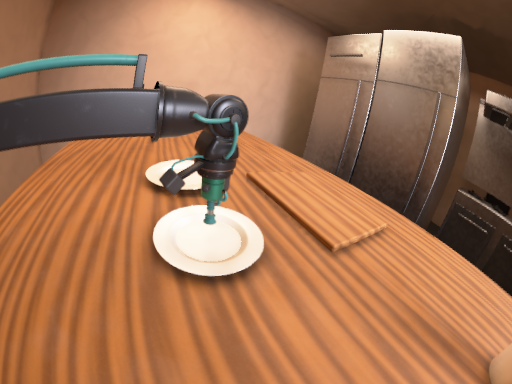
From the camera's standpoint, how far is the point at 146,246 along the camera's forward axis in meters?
0.336

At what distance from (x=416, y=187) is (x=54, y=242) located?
7.792 feet

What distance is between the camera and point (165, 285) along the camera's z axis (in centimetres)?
27.1

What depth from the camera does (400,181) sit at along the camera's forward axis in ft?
5.659

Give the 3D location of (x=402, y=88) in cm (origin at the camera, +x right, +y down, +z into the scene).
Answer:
(151.7, -107.2, 154.0)

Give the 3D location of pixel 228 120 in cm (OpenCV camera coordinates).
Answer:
(-3.7, -9.7, 26.3)

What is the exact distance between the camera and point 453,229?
177.9 cm

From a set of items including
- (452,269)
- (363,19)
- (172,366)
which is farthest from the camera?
(363,19)

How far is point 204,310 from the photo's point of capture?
24.9cm

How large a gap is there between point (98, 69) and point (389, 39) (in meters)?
3.732

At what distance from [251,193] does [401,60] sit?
225.1 centimetres

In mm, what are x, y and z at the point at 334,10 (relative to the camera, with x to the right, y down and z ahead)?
(1322, -3056, 2289)

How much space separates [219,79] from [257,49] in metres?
0.871

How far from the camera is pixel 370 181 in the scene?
2050 millimetres

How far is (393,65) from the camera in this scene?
155.5cm

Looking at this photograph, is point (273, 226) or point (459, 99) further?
point (459, 99)

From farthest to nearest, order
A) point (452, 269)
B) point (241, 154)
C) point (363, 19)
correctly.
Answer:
1. point (363, 19)
2. point (241, 154)
3. point (452, 269)

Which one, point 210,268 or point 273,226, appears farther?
point 273,226

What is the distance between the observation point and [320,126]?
263.8 cm

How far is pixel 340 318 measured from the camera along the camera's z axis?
0.861 feet

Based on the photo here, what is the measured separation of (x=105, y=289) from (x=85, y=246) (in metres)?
0.120

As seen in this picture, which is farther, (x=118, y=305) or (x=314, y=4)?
(x=314, y=4)

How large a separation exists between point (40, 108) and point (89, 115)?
0.067 meters
